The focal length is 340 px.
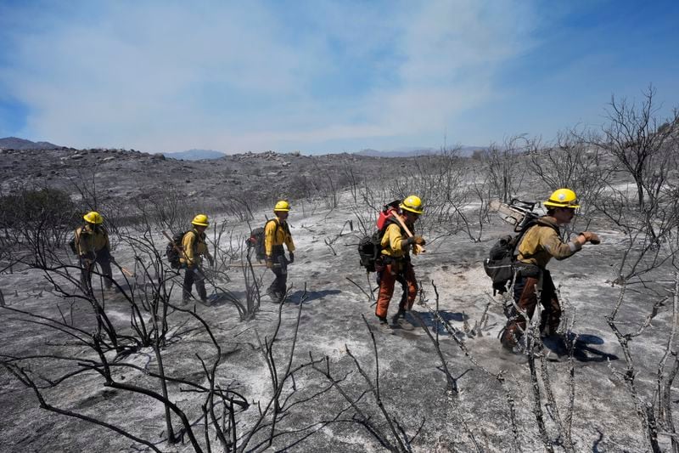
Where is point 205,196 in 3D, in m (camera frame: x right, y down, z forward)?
(-8.28, -1.84, 21.02)

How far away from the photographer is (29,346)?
4.23 meters

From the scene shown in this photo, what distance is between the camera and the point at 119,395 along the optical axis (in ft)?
10.2

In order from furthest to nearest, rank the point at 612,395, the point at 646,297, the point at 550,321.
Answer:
the point at 646,297 > the point at 550,321 > the point at 612,395

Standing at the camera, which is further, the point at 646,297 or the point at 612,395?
the point at 646,297

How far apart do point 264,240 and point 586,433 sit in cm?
473

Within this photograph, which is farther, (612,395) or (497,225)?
(497,225)

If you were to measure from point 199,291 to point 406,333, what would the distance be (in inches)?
141

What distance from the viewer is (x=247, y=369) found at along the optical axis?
138 inches

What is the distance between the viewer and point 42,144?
79.9m

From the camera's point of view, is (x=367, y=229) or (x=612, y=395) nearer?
(x=612, y=395)

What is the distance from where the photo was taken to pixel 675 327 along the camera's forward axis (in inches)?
54.6

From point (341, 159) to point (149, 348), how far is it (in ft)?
116

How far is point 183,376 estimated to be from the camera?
342 centimetres

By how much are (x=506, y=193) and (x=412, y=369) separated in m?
9.16

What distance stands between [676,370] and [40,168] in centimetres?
3297

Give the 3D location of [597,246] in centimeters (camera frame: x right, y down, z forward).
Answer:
(533, 40, 700)

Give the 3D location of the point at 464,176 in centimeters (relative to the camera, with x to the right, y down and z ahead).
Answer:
(649, -260, 1759)

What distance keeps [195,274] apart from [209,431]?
3427 millimetres

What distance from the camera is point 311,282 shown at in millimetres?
6430

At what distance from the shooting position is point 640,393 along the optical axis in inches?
115

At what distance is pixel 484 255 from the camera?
6914mm

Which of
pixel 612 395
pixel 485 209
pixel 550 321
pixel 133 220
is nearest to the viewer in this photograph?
pixel 612 395
